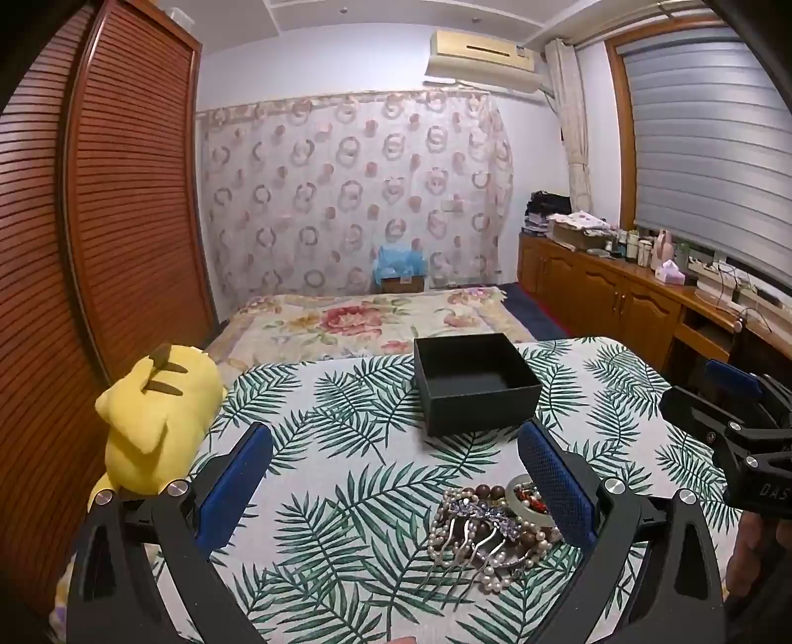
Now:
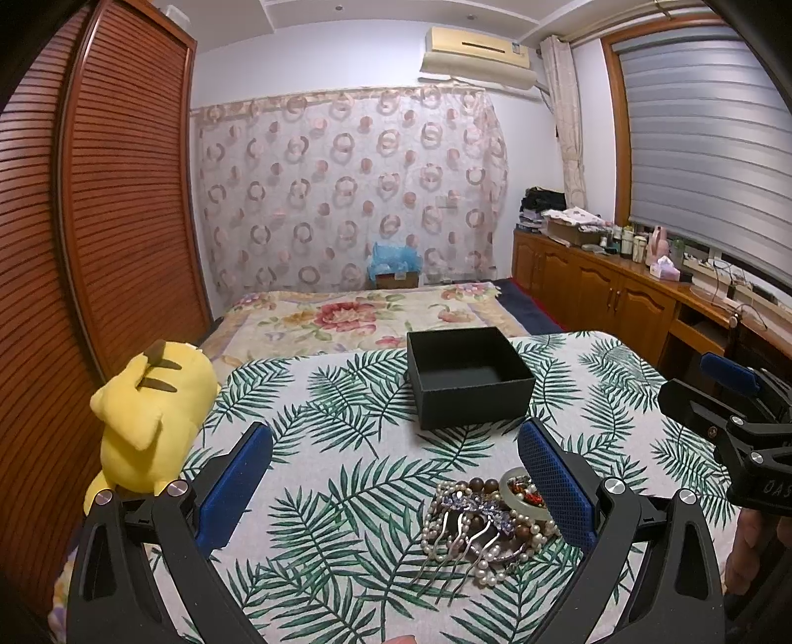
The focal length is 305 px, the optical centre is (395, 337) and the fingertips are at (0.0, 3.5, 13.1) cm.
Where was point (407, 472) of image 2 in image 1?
[414, 479]
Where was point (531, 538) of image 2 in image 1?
[536, 545]
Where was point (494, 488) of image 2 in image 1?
[500, 494]
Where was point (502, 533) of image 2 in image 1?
[507, 539]
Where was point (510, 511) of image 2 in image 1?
[516, 518]
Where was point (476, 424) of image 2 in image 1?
[483, 430]
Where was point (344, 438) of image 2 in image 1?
[351, 444]
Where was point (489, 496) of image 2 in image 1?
[496, 503]
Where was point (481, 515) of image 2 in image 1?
[487, 522]
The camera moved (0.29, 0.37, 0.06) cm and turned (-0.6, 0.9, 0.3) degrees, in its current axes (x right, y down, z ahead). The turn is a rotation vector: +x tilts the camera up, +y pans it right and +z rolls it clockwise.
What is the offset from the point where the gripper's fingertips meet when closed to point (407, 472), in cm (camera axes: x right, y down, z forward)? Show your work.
In image 1: (414, 479)
Lens distortion: small
Corrected for the turn = (414, 479) rotated by (0.6, -0.9, -0.3) degrees = (410, 475)
Shift in x = 410 - 407 = 3 px, too small to triangulate
Estimated depth ≈ 27.2 cm
Right of the camera ≈ 1.1 cm
Down from the camera ≈ 13.0 cm
Offset = (right, down, depth) - fingertips = (1.1, 13.0, 27.2) - (0.0, 3.5, 13.1) = (1.1, 9.5, 14.1) cm
Between the fingers? no
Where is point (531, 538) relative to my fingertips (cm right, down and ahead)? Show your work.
In image 1: (536, 545)
Lens distortion: too large to triangulate
Estimated depth ≈ 18.1 cm
Right of the camera ≈ 10.5 cm
Down from the camera ≈ 15.6 cm
Offset = (right, down, depth) - fingertips = (10.5, 15.6, 18.1) - (0.0, 3.5, 13.1) = (10.5, 12.1, 5.0) cm
Between the fingers? no
